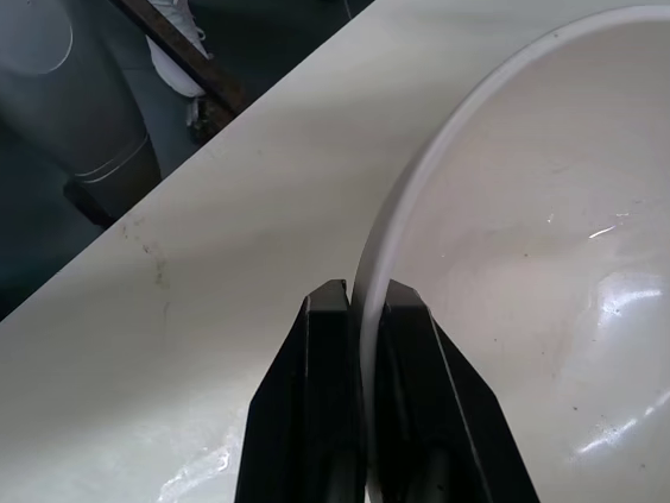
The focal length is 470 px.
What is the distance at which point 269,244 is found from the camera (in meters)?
0.256

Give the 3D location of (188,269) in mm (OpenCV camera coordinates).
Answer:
(-75, 9, 240)

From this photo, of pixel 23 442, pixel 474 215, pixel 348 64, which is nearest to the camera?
pixel 474 215

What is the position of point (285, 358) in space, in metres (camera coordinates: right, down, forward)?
(-0.007, 0.016, 0.071)

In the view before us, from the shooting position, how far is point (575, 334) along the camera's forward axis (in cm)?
14.2

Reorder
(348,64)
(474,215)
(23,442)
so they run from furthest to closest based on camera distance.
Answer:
(348,64) > (23,442) > (474,215)

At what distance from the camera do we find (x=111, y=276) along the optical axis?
0.229 metres

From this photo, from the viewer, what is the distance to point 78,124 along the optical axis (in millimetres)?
354

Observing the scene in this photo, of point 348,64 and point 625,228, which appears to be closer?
point 625,228

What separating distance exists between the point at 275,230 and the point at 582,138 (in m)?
0.169

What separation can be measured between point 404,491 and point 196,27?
1.074 metres

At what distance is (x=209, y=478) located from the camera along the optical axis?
0.734 ft

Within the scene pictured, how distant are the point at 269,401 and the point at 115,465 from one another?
0.191 m

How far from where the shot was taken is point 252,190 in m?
0.258

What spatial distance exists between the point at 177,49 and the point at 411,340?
0.955 m

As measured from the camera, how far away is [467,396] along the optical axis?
2.59 inches

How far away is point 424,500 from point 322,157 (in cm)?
23.2

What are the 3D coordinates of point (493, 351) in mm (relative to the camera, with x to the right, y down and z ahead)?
(45, 29, 134)

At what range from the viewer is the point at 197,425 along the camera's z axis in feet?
0.746

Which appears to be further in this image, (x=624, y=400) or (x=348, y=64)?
(x=348, y=64)

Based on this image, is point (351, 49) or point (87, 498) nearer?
point (87, 498)

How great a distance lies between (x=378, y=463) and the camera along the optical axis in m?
0.073

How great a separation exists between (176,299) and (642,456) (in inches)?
7.92
